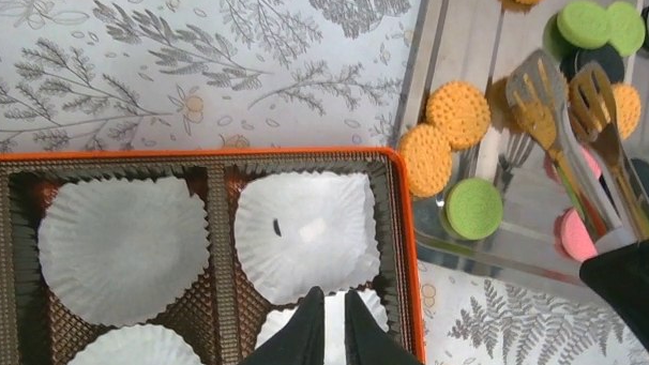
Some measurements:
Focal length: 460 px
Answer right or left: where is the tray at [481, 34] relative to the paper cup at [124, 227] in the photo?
right
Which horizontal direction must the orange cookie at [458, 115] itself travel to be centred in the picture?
left
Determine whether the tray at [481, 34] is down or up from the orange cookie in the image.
up
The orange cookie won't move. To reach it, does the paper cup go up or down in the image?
up
